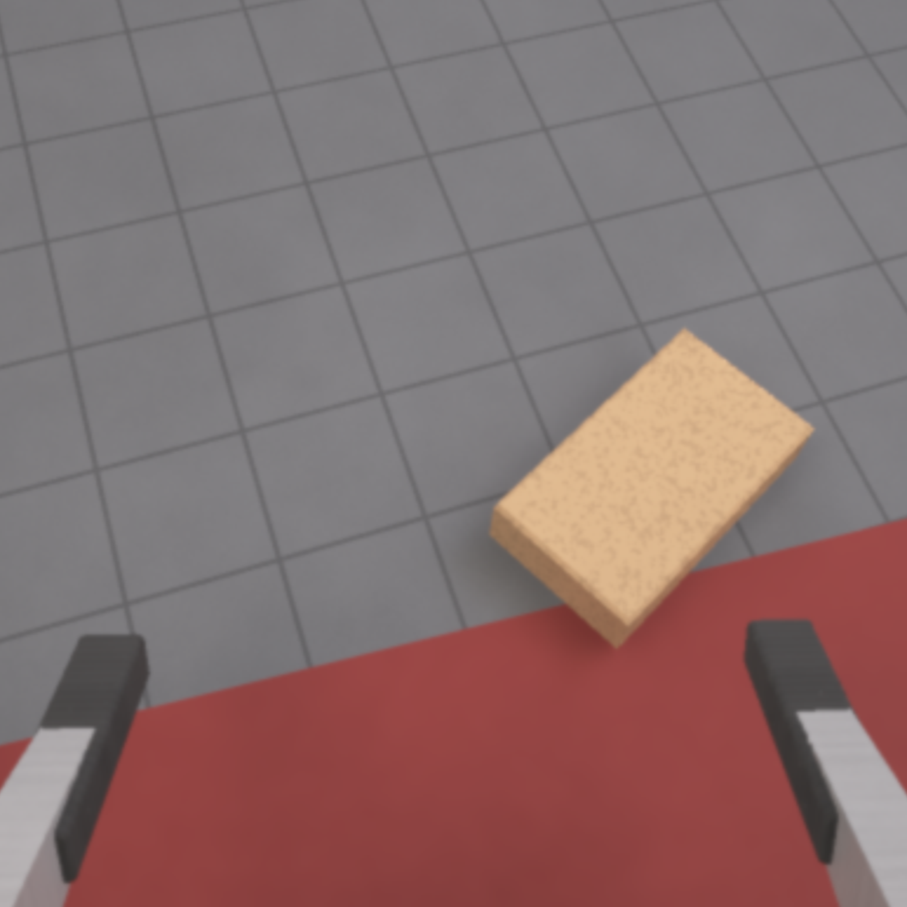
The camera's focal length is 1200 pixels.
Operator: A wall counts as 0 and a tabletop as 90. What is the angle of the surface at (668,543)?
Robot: around 90°
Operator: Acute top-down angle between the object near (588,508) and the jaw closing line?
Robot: around 45°
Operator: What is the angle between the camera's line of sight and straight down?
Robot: around 28°
